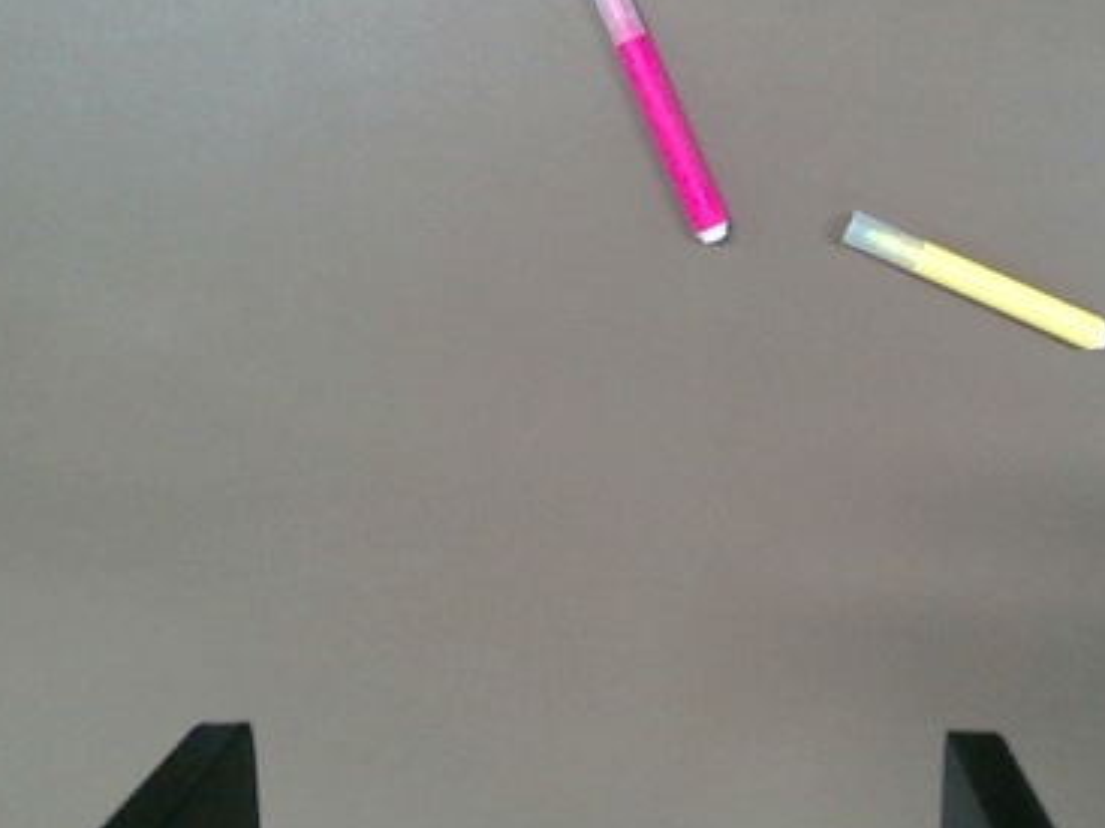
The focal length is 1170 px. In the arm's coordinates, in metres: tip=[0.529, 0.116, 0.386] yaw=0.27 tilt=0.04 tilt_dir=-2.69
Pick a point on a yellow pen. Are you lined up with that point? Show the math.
Yellow pen: pixel (868, 233)
Going straight down, the gripper lands at: (689, 360)
Gap right in the image ≈ 0.084 m
Gap up in the image ≈ 0.059 m
Image right, in the arm's axes = (cos(yaw), sin(yaw)) = (cos(0.27), sin(0.27)) = (0.964, 0.267)
Image up, in the arm's axes = (-sin(yaw), cos(yaw)) = (-0.267, 0.964)
Move = gap right · image right + gap up · image up = 0.084 · (0.964, 0.267) + 0.059 · (-0.267, 0.964) = (0.065, 0.079) m
New position = tip + move = (0.529, 0.116) + (0.065, 0.079) = (0.594, 0.195) m
Length of the move = √(0.065² + 0.079²) = 0.102 m
Lined up (within 0.02 m)? 0.102 ≥ 0.02, so no
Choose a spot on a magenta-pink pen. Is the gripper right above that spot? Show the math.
Magenta-pink pen: pixel (633, 43)
Going straight down, the gripper lands at: (689, 360)
Gap right in the image ≈ -0.022 m
Gap up in the image ≈ 0.146 m
Image right, in the arm's axes = (cos(yaw), sin(yaw)) = (cos(0.27), sin(0.27)) = (0.964, 0.267)
Image up, in the arm's axes = (-sin(yaw), cos(yaw)) = (-0.267, 0.964)
Move = gap right · image right + gap up · image up = -0.022 · (0.964, 0.267) + 0.146 · (-0.267, 0.964) = (-0.060, 0.135) m
New position = tip + move = (0.529, 0.116) + (-0.060, 0.135) = (0.469, 0.251) m
Length of the move = √((-0.060)² + 0.135²) = 0.148 m
Lined up (within 0.02 m)? 0.148 ≥ 0.02, so no
